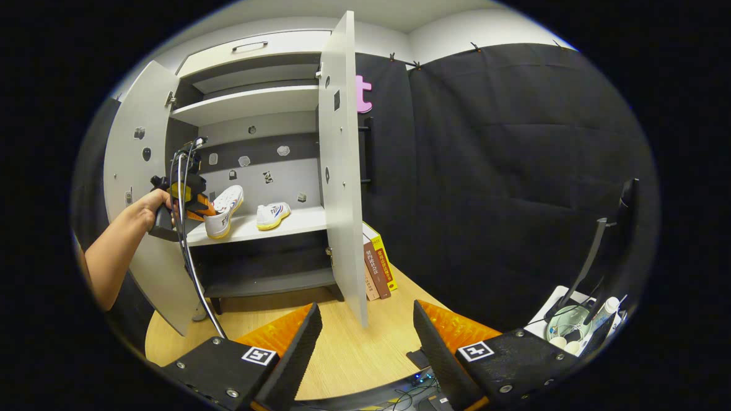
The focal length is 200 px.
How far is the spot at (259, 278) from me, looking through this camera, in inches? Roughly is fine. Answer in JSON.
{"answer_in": 23}
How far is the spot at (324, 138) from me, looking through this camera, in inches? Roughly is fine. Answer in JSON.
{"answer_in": 17}
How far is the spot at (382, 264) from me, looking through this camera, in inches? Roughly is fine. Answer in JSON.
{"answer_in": 26}
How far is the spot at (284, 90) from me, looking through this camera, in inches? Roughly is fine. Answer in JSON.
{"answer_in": 18}
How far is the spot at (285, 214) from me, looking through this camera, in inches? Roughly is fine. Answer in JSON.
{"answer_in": 25}
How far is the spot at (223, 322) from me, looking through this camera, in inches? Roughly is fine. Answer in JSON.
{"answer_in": 18}
